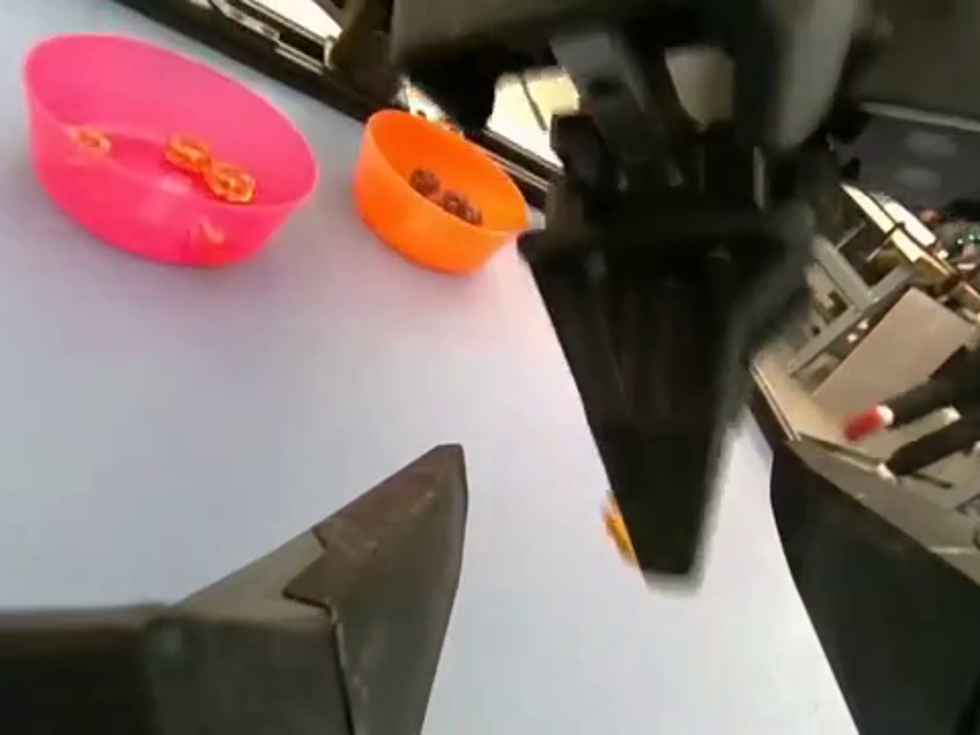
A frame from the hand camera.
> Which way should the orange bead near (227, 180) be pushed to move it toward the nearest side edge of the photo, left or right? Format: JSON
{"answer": "left"}
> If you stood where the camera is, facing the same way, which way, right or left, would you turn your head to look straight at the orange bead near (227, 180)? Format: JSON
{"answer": "left"}
